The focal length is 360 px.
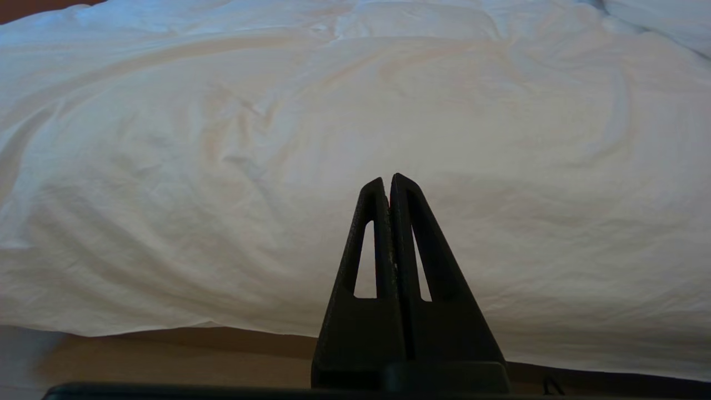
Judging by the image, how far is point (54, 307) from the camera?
0.44 m

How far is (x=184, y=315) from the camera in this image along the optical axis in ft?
1.50

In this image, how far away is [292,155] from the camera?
1.270 ft

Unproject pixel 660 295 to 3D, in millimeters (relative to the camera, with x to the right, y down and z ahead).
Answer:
(281, 83, 333)

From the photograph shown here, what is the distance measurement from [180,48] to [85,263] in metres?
0.36

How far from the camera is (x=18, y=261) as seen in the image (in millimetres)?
417

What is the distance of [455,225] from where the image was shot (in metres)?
0.35

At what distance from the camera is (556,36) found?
0.60 m

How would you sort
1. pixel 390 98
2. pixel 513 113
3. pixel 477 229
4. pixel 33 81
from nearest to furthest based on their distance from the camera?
pixel 477 229, pixel 513 113, pixel 390 98, pixel 33 81

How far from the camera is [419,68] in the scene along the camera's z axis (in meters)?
0.50

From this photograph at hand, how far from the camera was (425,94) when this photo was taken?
44.0 cm

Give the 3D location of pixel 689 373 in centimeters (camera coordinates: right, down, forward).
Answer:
(35.1, 17.7, 38.3)

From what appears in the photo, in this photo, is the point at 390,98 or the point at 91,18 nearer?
the point at 390,98

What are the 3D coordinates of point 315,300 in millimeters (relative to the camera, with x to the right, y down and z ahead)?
(-43, 99, 379)

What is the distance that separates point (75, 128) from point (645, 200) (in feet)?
2.01

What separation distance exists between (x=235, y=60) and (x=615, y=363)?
62.7 cm

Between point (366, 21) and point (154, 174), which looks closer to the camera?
point (154, 174)

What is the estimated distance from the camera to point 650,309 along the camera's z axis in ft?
1.11

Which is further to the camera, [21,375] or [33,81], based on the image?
[21,375]

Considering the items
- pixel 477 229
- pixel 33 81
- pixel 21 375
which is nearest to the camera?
pixel 477 229

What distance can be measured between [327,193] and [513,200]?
0.18 metres

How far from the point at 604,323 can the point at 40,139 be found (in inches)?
25.55

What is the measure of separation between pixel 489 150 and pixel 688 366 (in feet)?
1.01
